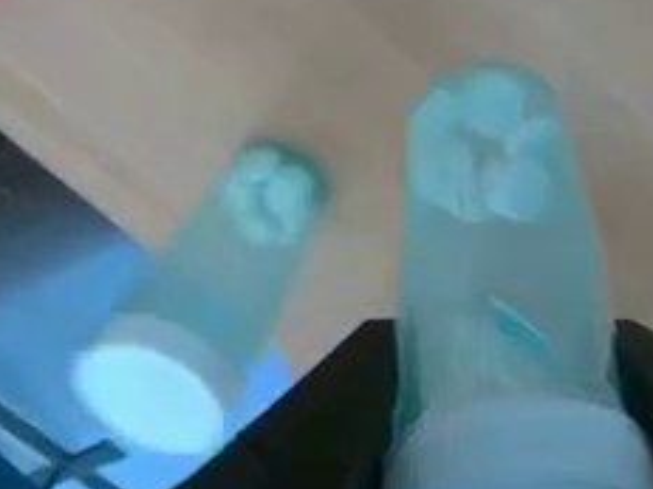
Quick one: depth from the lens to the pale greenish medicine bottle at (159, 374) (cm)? 14.5
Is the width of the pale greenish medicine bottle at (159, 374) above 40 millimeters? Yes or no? no
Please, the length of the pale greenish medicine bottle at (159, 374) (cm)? 6.7
